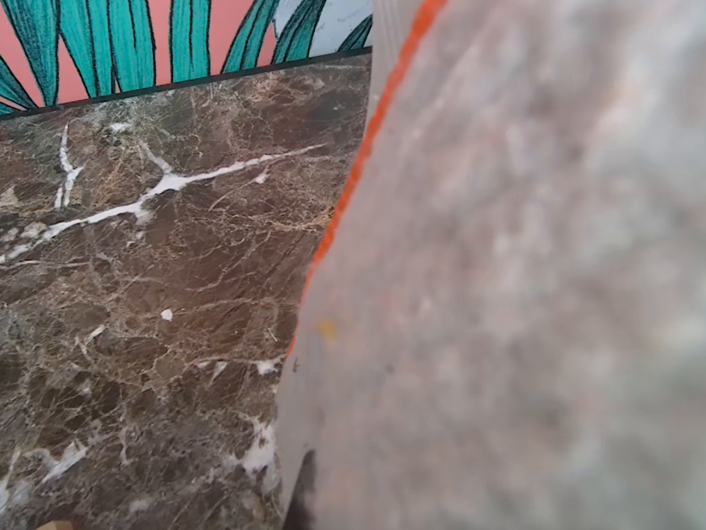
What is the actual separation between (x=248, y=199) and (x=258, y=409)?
4.60 inches

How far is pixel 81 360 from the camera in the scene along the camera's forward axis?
0.215m

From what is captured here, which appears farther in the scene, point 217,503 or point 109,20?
point 109,20

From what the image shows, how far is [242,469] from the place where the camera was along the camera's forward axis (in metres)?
0.192

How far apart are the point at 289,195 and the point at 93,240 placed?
12.0 cm

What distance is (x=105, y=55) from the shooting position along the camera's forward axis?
30.6cm

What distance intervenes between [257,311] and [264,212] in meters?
0.060

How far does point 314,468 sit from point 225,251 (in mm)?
183

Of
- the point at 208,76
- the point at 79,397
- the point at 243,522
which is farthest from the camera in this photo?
the point at 208,76

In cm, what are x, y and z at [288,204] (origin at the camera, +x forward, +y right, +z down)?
(25.5, -4.0, -3.6)

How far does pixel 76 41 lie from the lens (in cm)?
29.2

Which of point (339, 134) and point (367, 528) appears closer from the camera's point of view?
point (367, 528)

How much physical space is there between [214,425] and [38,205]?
0.596 ft

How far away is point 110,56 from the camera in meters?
0.307

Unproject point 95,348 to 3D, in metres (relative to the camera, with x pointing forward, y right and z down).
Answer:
(0.217, -0.134, 0.040)

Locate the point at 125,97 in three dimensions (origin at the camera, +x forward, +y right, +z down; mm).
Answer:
(313, -177, -122)

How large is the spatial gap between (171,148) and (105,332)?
121mm

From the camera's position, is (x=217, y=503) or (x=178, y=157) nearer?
(x=217, y=503)

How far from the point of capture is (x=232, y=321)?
0.222 metres

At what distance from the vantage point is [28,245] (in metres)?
0.246

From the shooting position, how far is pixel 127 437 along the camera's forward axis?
198 millimetres

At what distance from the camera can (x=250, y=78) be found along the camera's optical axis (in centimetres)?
30.5

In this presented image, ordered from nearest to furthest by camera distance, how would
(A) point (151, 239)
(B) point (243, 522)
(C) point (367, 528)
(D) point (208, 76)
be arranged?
1. (C) point (367, 528)
2. (B) point (243, 522)
3. (A) point (151, 239)
4. (D) point (208, 76)
